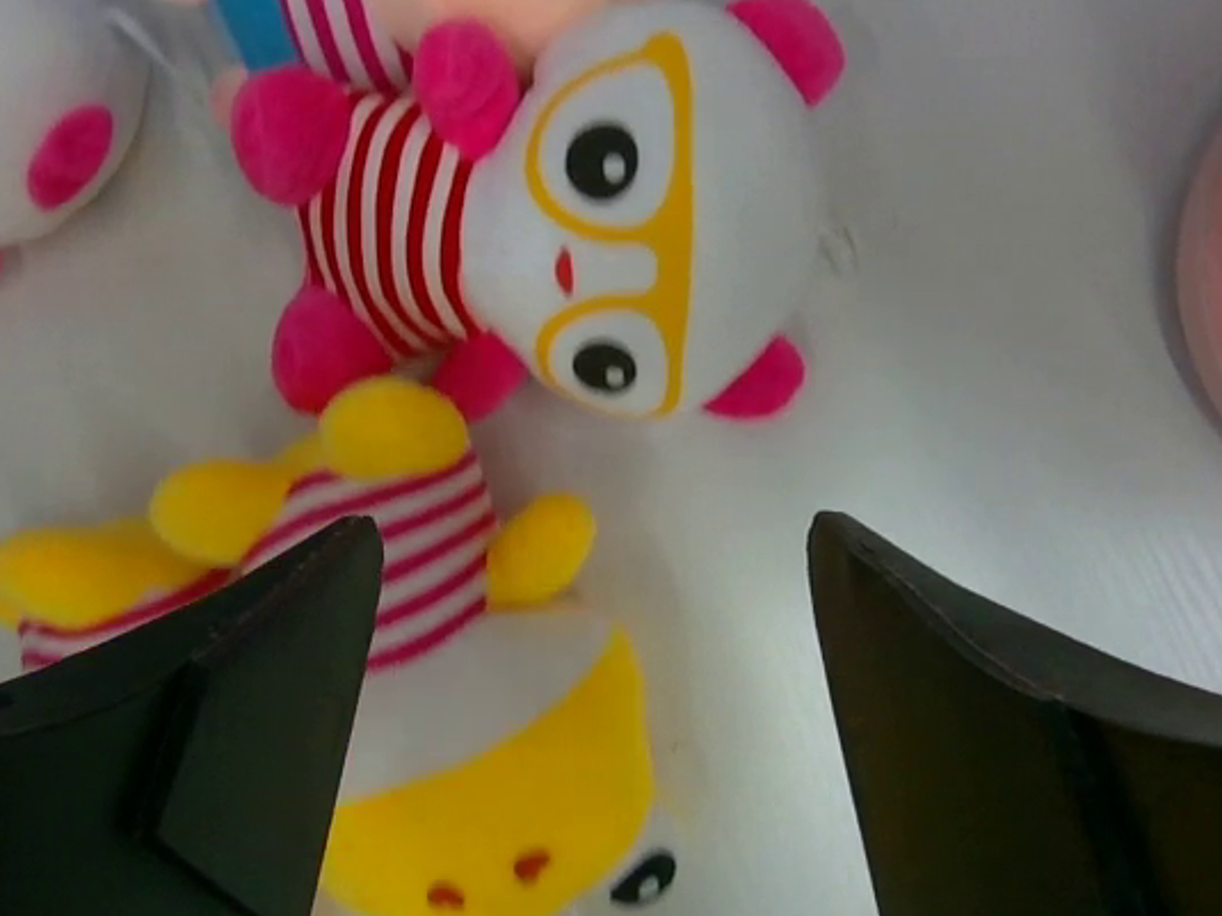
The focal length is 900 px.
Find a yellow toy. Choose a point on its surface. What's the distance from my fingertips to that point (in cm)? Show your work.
Where the fingertips would meet: pixel (590, 539), depth ≈ 14.9 cm
Yellow toy: pixel (494, 789), depth ≈ 24.9 cm
Ahead = object depth - fingertip depth = 24.9 - 14.9 = 10.0 cm
Right of the fingertips ≈ -2.6 cm
Down from the fingertips ≈ 8.3 cm
Straight-line distance = √(ahead² + right² + down²) = √(10.0² + (-2.6)² + 8.3²) = 13.3 cm
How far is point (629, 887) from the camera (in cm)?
27.8
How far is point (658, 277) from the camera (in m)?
0.247
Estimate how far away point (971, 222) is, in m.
0.310
